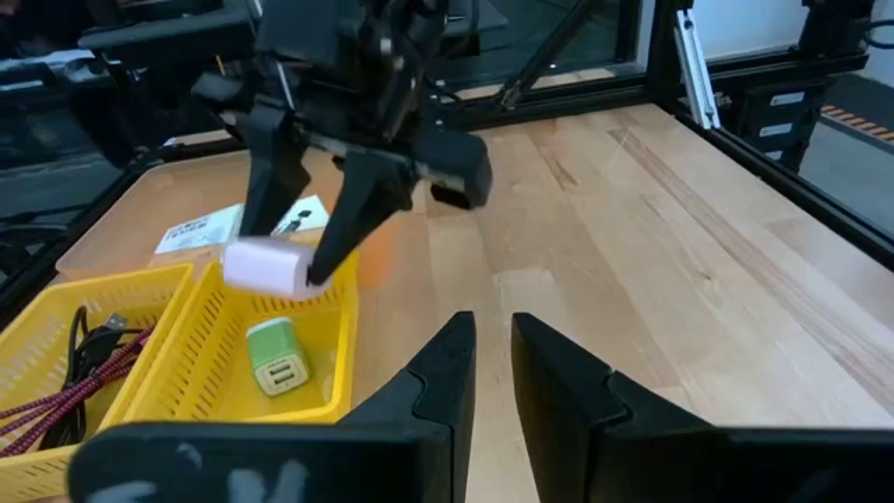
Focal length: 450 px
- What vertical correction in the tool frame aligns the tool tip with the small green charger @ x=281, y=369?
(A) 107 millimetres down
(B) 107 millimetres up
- (A) 107 millimetres down
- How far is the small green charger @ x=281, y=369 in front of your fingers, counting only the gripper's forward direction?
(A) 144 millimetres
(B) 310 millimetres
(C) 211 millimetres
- (A) 144 millimetres
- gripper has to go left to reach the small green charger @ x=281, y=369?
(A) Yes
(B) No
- (A) Yes
